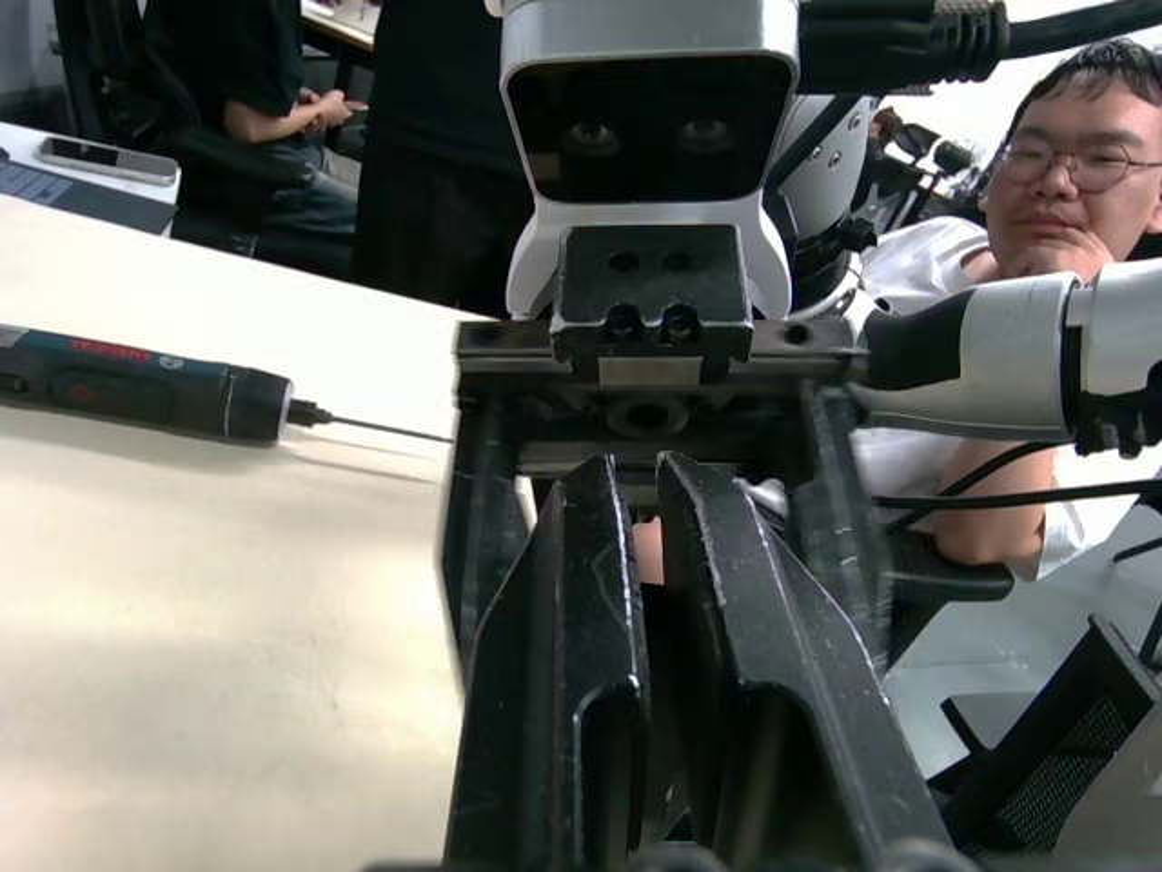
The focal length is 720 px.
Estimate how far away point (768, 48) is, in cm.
9.6
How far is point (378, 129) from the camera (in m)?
0.887
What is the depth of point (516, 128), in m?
0.112
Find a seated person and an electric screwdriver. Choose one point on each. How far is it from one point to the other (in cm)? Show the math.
Seated person: pixel (1026, 173), depth ~ 81.1 cm
Electric screwdriver: pixel (128, 382), depth ~ 35.1 cm
Gap across the image ~ 77.8 cm
Depth gap = 81.1 - 35.1 = 46.0 cm
Distance = sqrt(gap across the image**2 + depth gap**2) = sqrt(77.8**2 + 46.0**2) = 90.4 cm
